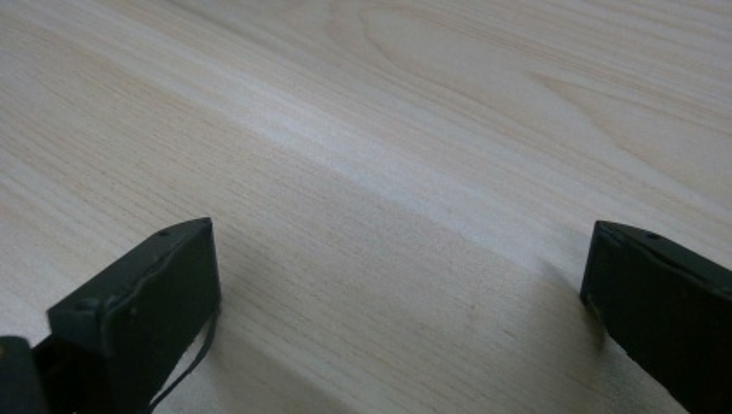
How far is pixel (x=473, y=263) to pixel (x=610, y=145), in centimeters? 6.3 cm
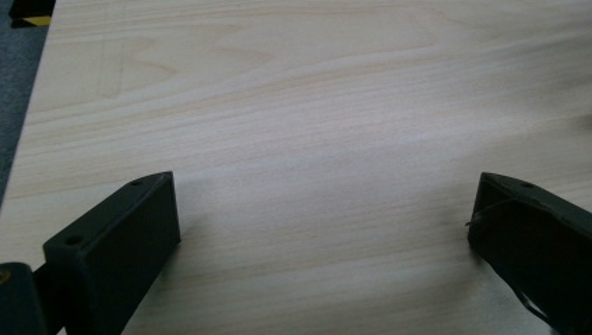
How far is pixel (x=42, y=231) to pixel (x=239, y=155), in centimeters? 7.2 cm
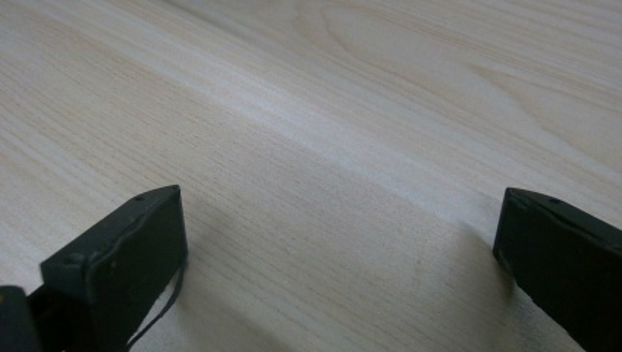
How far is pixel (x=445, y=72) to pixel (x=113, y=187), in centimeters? 13.4 cm
